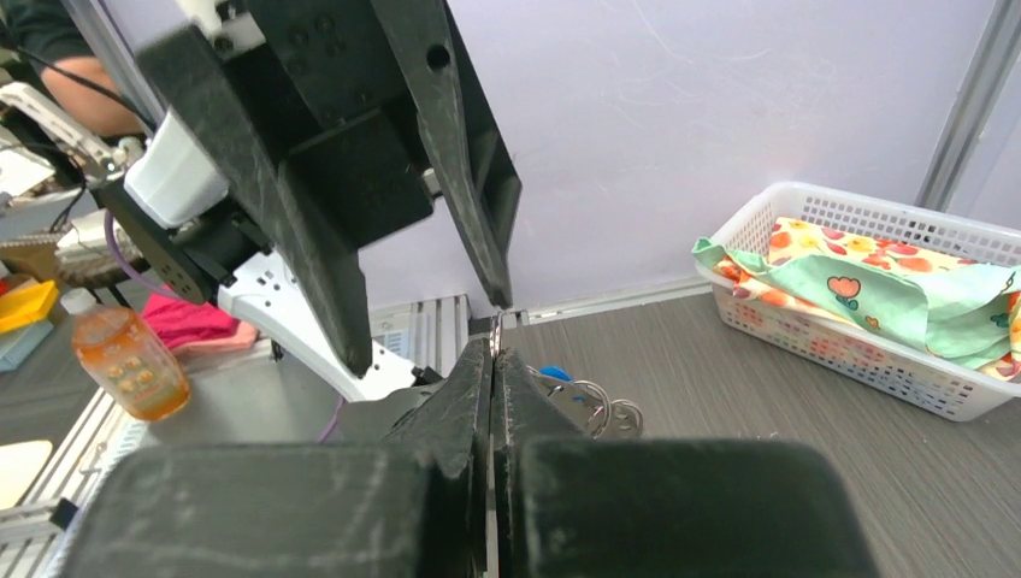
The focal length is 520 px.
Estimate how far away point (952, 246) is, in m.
0.63
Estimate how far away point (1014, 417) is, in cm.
54.0
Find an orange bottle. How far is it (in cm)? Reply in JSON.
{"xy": [125, 358], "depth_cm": 66.2}
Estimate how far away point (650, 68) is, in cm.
63.9
